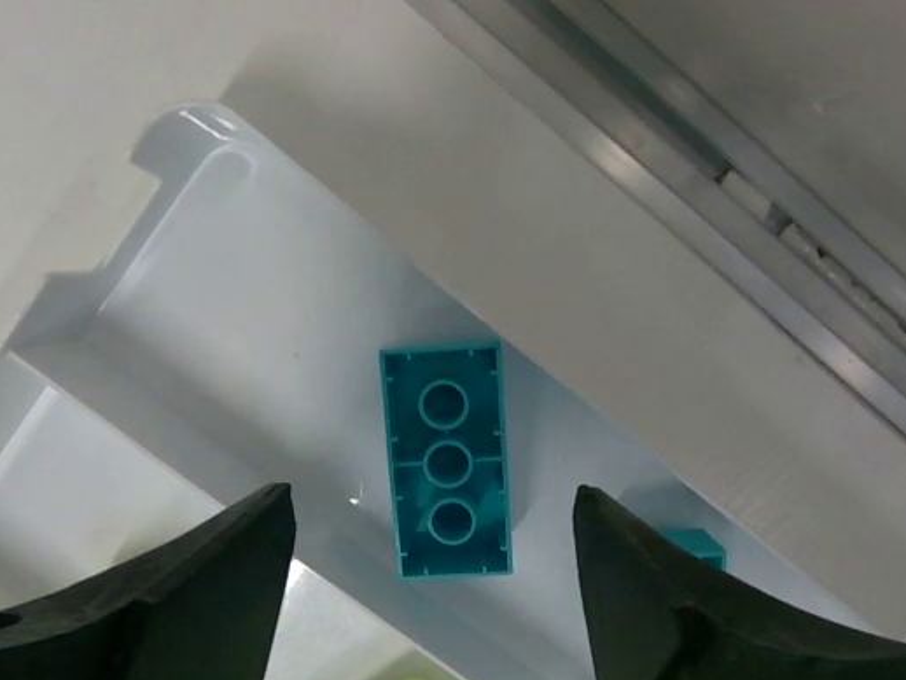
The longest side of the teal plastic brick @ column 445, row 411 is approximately 0.062 m.
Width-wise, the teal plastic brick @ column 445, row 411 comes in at 0.031 m.
